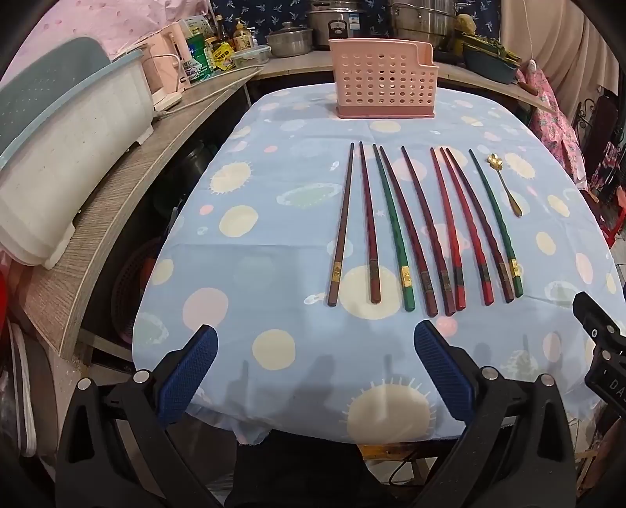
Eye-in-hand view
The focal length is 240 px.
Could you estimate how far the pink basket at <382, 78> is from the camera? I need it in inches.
12 inches.

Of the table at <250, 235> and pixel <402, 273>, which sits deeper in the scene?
The table at <250, 235>.

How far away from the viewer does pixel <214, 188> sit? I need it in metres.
0.31 metres.

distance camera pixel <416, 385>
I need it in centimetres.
15 centimetres.

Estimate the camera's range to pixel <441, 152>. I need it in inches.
11 inches.

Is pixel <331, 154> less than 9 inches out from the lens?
No.

